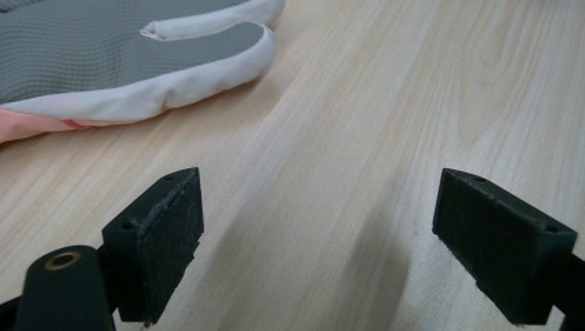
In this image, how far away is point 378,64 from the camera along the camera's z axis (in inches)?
6.08

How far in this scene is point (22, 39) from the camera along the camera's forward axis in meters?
0.115

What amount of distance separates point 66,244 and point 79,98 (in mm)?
57

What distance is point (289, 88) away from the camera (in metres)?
0.147

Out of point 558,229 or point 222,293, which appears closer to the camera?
point 558,229

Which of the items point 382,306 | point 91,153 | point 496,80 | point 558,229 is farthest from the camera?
point 496,80

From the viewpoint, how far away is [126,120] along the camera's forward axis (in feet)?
0.405

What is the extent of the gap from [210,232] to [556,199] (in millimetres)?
145

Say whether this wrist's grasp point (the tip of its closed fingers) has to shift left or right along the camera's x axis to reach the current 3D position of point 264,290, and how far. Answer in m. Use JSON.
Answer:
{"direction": "left", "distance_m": 0.020}

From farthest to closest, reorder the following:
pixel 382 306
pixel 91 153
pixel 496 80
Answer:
pixel 496 80
pixel 91 153
pixel 382 306

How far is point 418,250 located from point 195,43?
124mm

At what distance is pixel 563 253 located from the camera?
0.201ft

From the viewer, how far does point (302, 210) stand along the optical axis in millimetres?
122

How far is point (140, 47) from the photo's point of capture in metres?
0.122

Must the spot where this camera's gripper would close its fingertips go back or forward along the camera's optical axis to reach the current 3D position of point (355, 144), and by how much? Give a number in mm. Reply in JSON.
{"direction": "forward", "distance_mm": 21}

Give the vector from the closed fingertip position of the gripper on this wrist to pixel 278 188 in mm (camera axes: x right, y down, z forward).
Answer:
(-16, 2, 12)

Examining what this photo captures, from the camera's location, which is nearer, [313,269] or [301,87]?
[313,269]

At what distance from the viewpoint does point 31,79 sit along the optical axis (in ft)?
0.364

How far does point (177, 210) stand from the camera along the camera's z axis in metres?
0.076

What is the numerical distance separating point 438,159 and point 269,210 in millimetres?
78

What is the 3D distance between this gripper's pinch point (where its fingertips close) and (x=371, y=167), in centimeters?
3.1

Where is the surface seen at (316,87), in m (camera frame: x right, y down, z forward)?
(0.012, -0.039, 0.148)

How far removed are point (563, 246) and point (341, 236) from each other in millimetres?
69

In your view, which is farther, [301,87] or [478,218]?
[301,87]

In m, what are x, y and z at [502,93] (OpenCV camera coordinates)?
(0.105, -0.036, 0.148)

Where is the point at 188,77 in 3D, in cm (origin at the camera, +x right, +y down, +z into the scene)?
(-4.2, -3.5, 12.0)

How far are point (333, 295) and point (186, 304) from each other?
53mm
